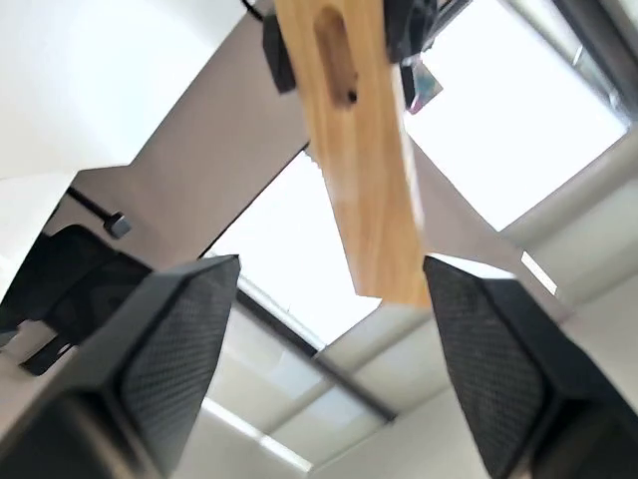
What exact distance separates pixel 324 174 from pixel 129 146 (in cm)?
77.6

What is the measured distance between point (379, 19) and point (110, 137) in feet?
2.371

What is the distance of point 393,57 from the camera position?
126 mm

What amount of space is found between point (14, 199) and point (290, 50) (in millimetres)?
700

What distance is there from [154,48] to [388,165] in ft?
1.998

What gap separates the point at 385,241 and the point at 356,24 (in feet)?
0.312

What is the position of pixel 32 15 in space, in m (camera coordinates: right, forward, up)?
(-0.332, 0.329, 0.269)

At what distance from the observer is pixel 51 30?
14.25 inches

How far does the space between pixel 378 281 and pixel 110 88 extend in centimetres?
62.1

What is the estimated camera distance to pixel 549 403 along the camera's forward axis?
1.96 inches

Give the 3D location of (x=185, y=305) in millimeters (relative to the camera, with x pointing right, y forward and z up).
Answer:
(-32, 70, -12)

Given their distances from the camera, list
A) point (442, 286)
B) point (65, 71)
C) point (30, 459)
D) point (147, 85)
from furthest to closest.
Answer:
1. point (147, 85)
2. point (65, 71)
3. point (442, 286)
4. point (30, 459)

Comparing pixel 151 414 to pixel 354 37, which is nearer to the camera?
pixel 151 414

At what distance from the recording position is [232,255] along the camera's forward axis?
3.84 inches

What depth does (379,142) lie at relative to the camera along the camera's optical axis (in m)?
0.134

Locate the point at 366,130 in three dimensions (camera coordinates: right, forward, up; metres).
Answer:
(0.018, 0.133, 0.054)

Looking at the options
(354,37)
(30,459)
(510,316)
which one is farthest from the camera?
(354,37)

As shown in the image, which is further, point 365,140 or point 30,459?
point 365,140

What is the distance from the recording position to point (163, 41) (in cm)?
53.8

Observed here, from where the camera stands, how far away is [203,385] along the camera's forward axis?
0.081 meters

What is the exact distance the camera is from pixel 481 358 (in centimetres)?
7.0

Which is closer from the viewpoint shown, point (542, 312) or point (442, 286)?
point (542, 312)

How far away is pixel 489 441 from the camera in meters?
0.068
